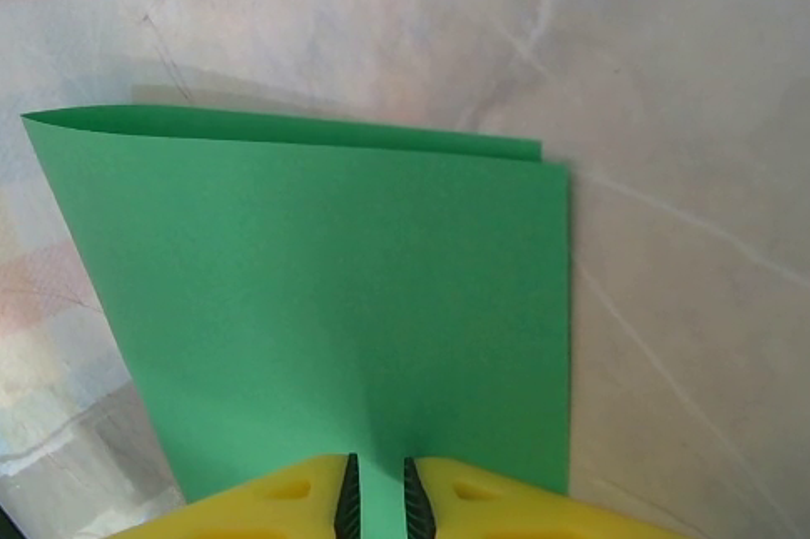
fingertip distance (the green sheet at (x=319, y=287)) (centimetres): 3.1
